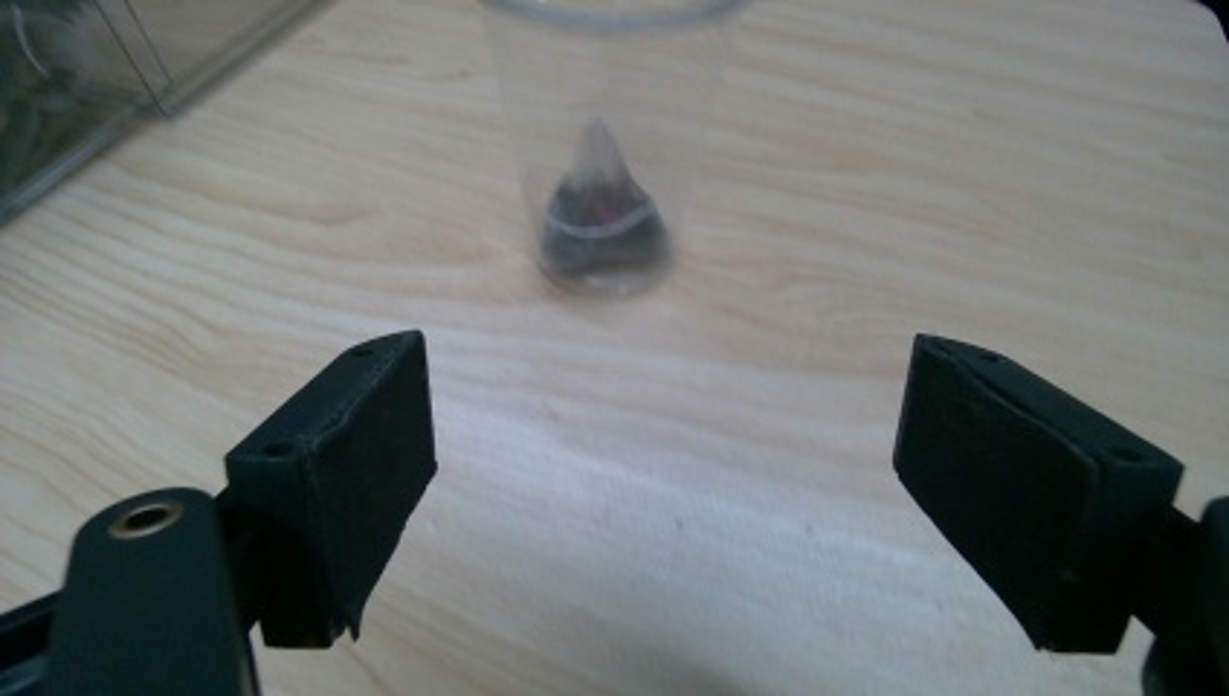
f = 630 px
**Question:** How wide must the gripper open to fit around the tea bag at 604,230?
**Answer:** 3 cm.

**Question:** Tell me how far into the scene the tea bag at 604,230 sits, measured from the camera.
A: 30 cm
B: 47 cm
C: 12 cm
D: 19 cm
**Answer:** D: 19 cm

